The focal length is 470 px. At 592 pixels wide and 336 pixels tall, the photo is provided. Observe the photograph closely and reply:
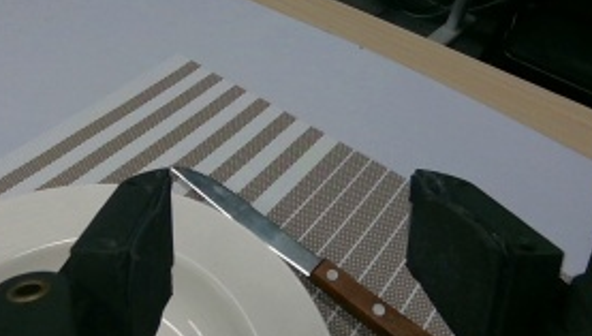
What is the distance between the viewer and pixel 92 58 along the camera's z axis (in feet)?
1.155

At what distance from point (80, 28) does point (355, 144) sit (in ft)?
0.826

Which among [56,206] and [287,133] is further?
[287,133]

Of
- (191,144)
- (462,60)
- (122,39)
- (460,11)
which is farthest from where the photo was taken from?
(460,11)

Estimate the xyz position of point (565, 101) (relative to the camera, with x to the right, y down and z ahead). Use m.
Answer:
(0.229, -0.057, 0.421)

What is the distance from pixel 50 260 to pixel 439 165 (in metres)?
0.237

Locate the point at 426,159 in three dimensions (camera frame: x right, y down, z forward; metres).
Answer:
(0.085, -0.006, 0.315)

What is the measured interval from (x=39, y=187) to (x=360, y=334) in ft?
0.649

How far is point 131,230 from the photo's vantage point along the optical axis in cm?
7.1

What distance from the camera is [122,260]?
65 mm

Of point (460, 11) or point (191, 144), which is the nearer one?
point (191, 144)

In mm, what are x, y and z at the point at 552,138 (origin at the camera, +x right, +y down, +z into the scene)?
(198, -23, 381)

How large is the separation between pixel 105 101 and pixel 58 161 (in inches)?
2.42

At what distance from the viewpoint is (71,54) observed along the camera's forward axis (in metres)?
0.354

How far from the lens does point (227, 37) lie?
39.1 cm

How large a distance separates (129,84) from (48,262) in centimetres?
16.8

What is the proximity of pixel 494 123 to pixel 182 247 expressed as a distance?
0.812ft

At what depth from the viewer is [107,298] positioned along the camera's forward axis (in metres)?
0.066

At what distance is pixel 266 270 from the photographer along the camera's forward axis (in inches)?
8.06

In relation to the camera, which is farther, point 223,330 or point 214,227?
point 214,227

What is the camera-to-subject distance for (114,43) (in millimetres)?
369

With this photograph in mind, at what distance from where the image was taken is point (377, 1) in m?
1.708

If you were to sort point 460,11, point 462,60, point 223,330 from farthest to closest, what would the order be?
point 460,11
point 462,60
point 223,330
